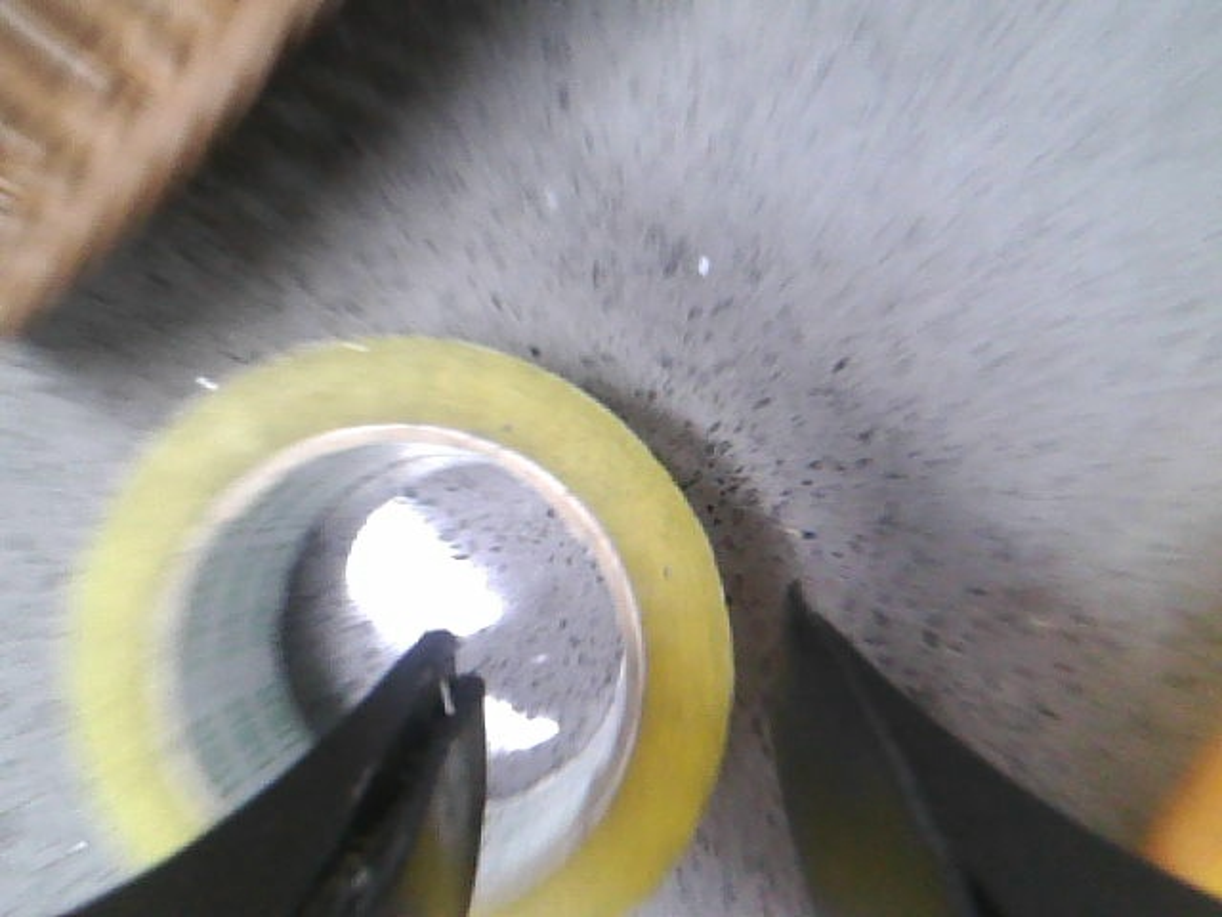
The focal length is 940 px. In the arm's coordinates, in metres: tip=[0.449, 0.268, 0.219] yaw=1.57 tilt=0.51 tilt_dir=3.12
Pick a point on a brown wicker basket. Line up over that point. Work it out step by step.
Brown wicker basket: at (117, 86)
Going straight down, the gripper lands at: (624, 664)
Error right in the image ≈ -0.075 m
Error up in the image ≈ 0.090 m
Image right, in the arm's axes = (cos(yaw), sin(yaw)) = (cos(1.57), sin(1.57)) = (0.001, 1.000)
Image up, in the arm's axes = (-sin(yaw), cos(yaw)) = (-1.000, 0.001)
Move = error right · image right + error up · image up = -0.075 · (0.001, 1.000) + 0.090 · (-1.000, 0.001) = (-0.090, -0.075) m
Target = tip + move = (0.449, 0.268) + (-0.090, -0.075) = (0.359, 0.193) m
Length of the move = √((-0.090)² + (-0.075)²) = 0.117 m
Lined up already (within 0.02 m)? 0.117 ≥ 0.02, so no
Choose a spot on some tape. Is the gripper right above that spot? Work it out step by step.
Tape: at (472, 390)
Going straight down, the gripper lands at: (624, 664)
Error right in the image ≈ -0.025 m
Error up in the image ≈ 0.046 m
Image right, in the arm's axes = (cos(yaw), sin(yaw)) = (cos(1.57), sin(1.57)) = (0.001, 1.000)
Image up, in the arm's axes = (-sin(yaw), cos(yaw)) = (-1.000, 0.001)
Move = error right · image right + error up · image up = -0.025 · (0.001, 1.000) + 0.046 · (-1.000, 0.001) = (-0.046, -0.025) m
Target = tip + move = (0.449, 0.268) + (-0.046, -0.025) = (0.403, 0.243) m
Length of the move = √((-0.046)² + (-0.025)²) = 0.052 m
Lined up (within 0.02 m)? 0.052 ≥ 0.02, so no
